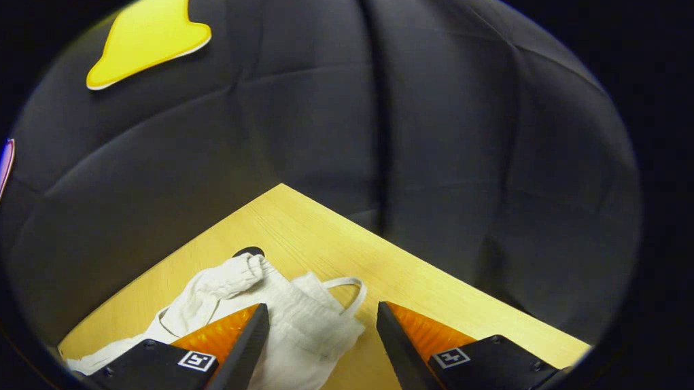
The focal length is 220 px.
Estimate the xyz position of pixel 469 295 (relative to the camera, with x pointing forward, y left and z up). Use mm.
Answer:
(201, -150, -127)

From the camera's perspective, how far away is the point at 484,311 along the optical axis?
0.179 meters

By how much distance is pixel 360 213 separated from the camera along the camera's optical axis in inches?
21.02

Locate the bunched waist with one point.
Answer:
[289, 316]

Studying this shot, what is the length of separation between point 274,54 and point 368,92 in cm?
21.9

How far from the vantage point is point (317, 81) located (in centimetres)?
30.3

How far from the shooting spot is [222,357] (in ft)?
0.198

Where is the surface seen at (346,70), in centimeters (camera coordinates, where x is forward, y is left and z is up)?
(31.7, -0.7, 24.3)

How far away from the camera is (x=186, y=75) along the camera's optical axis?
16.8 centimetres

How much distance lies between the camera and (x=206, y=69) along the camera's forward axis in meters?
0.181

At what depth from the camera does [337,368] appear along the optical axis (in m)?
0.150

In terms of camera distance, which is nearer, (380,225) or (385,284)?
(385,284)

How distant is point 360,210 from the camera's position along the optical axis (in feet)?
1.753

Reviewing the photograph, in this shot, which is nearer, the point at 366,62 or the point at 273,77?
the point at 273,77

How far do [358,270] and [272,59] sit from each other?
0.338 metres

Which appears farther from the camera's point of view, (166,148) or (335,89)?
(335,89)

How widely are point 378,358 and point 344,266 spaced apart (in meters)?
0.141

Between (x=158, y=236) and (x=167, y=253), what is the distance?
0.185 feet
